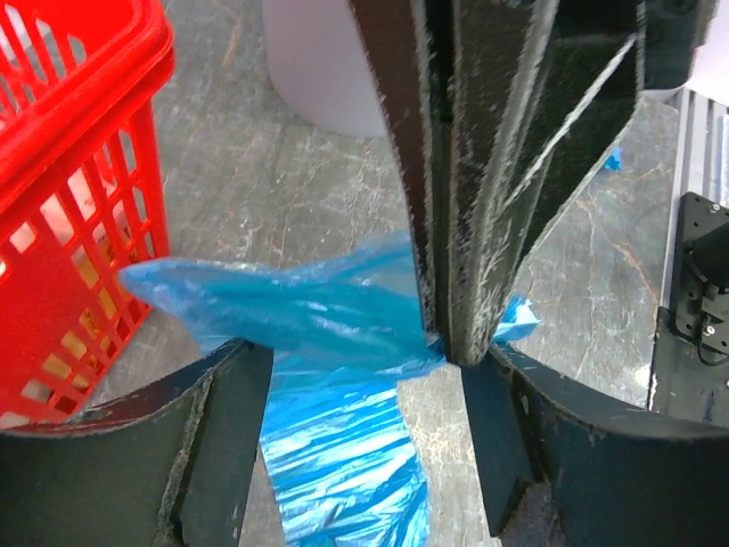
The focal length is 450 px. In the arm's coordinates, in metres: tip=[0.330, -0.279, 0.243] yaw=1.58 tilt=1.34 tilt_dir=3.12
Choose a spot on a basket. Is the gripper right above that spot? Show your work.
Basket: pixel (84, 63)
Spot straight below the gripper: (365, 333)
Offset right in the image ≈ -0.104 m
Offset up in the image ≈ 0.088 m
Image right, in the arm's axes = (cos(yaw), sin(yaw)) = (cos(1.58), sin(1.58)) = (-0.009, 1.000)
Image up, in the arm's axes = (-sin(yaw), cos(yaw)) = (-1.000, -0.009)
Move = offset right · image right + offset up · image up = -0.104 · (-0.009, 1.000) + 0.088 · (-1.000, -0.009) = (-0.087, -0.105) m
Goal = tip + move = (0.330, -0.279) + (-0.087, -0.105) = (0.243, -0.384) m
Length of the move = √((-0.087)² + (-0.105)²) = 0.136 m
Lined up (within 0.02 m)? 0.136 ≥ 0.02, so no
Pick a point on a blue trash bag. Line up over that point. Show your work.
Blue trash bag: pixel (340, 324)
Spot straight below the gripper: (365, 333)
Offset right in the image ≈ -0.010 m
Offset up in the image ≈ -0.004 m
Image right, in the arm's axes = (cos(yaw), sin(yaw)) = (cos(1.58), sin(1.58)) = (-0.009, 1.000)
Image up, in the arm's axes = (-sin(yaw), cos(yaw)) = (-1.000, -0.009)
Move = offset right · image right + offset up · image up = -0.010 · (-0.009, 1.000) + (-0.004) · (-1.000, -0.009) = (0.004, -0.010) m
Goal = tip + move = (0.330, -0.279) + (0.004, -0.010) = (0.334, -0.289) m
Length of the move = √(0.004² + (-0.010)²) = 0.011 m
Lined up before moving (within 0.02 m)? 0.011 < 0.02, so yes
